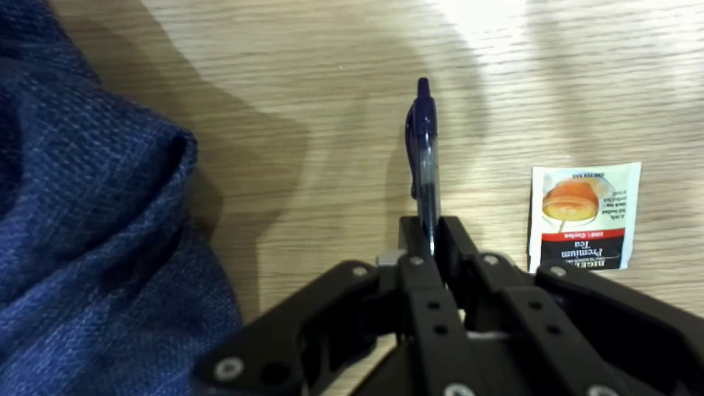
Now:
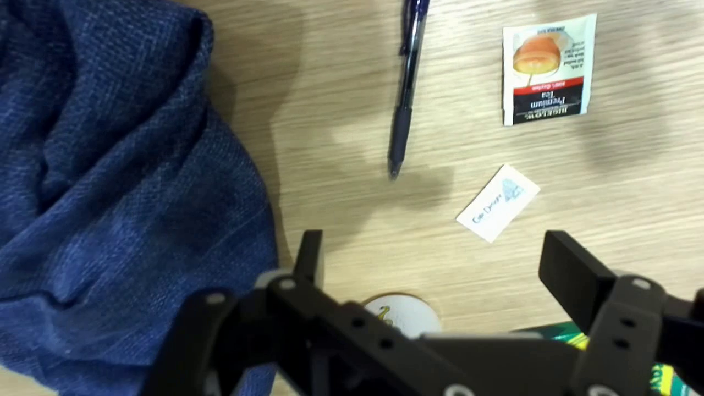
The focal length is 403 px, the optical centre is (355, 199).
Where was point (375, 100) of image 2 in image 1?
[380, 229]
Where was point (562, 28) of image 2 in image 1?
[601, 174]
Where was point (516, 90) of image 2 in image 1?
[545, 236]
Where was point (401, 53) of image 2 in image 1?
[415, 182]
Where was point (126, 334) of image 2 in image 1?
out of view
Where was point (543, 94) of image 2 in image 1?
[577, 244]
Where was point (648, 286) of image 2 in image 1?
on the gripper
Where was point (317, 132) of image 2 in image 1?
[310, 257]
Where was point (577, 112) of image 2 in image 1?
[616, 266]
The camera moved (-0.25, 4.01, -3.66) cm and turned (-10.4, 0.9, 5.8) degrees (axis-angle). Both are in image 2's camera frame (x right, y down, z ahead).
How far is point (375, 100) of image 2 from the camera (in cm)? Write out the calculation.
Match in image 1: (380, 229)
Lens distortion: small
Without the rotation = (380, 229) rotated by (10.4, -0.9, -5.8) degrees = (373, 153)
Parallax in y = 153 - 100 = 53 px
Pixels from centre = 153 - 199 = -46 px
Depth = (focal length · move down - pixels from centre · move ahead) / parallax = (403 · 4.01 - (-46) · (-3.66)) / 53 = (1616.03 - 168.36) / 53 = 1447.67 / 53 = 27.3 cm
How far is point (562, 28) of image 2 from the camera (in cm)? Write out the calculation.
Match in image 1: (601, 174)
Lens distortion: small
Without the rotation = (601, 174) rotated by (10.4, -0.9, -5.8) degrees = (593, 74)
Parallax in y = 74 - 28 = 46 px
Pixels from centre = 74 - 199 = -125 px
Depth = (focal length · move down - pixels from centre · move ahead) / parallax = (403 · 4.01 - (-125) · (-3.66)) / 46 = (1616.03 - 457.5) / 46 = 1158.53 / 46 = 25.2 cm
